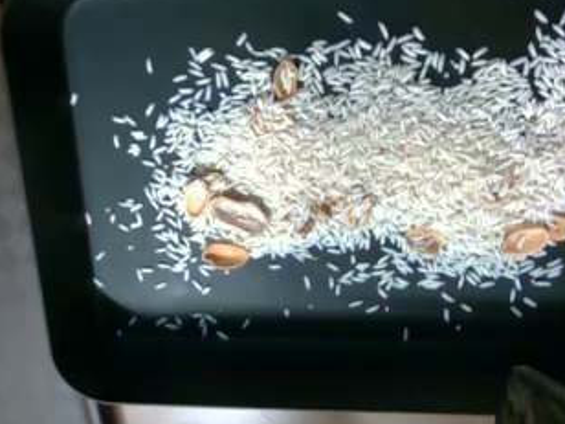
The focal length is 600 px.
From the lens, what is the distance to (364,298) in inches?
11.22

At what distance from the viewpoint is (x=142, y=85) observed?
25.4 cm

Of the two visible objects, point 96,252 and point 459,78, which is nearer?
point 459,78

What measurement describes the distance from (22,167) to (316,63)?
132mm

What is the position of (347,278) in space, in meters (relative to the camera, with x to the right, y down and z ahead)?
(0.029, 0.030, 0.281)

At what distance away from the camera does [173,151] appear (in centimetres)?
26.3

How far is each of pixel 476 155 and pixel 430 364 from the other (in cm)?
9.9

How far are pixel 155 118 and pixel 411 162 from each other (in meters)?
0.11

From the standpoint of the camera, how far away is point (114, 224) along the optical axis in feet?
0.90

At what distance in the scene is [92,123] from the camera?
0.26 meters

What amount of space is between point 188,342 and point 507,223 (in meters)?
0.16

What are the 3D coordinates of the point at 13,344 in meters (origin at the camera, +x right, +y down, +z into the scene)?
(-0.141, 0.070, 0.297)

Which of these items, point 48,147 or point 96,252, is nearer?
point 48,147

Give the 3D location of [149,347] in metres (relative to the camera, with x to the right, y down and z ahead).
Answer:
(-0.067, 0.068, 0.293)

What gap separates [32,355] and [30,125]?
0.13m

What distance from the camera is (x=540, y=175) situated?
0.863 feet

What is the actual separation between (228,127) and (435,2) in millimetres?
96

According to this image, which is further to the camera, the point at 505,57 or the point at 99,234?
the point at 99,234

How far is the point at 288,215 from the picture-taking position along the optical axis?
0.27 meters

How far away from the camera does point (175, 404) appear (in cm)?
27.1

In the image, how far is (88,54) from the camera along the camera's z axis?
0.25 meters
